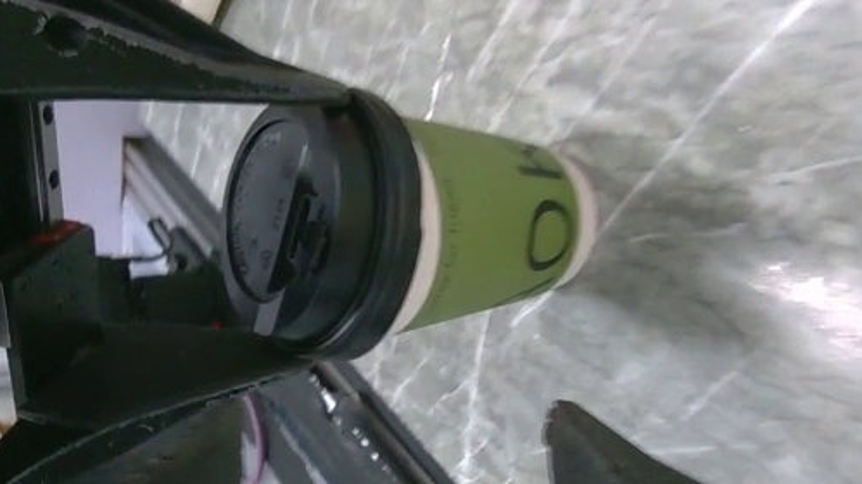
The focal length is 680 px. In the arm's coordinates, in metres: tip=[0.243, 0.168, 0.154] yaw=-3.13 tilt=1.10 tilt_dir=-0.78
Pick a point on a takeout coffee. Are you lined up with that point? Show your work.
Takeout coffee: at (488, 248)
Spot straight below the gripper: (747, 336)
Offset right in the image ≈ -0.053 m
Offset up in the image ≈ 0.030 m
Image right, in the arm's axes = (cos(yaw), sin(yaw)) = (cos(-3.13), sin(-3.13)) = (-1.000, -0.012)
Image up, in the arm's axes = (-sin(yaw), cos(yaw)) = (0.012, -1.000)
Move = offset right * image right + offset up * image up = -0.053 * (-1.000, -0.012) + 0.030 * (0.012, -1.000) = (0.053, -0.029) m
Goal = tip + move = (0.243, 0.168) + (0.053, -0.029) = (0.296, 0.139) m
Length of the move = sqrt(0.053^2 + (-0.029)^2) = 0.060 m
Lined up (within 0.02 m)? 0.060 >= 0.02, so no
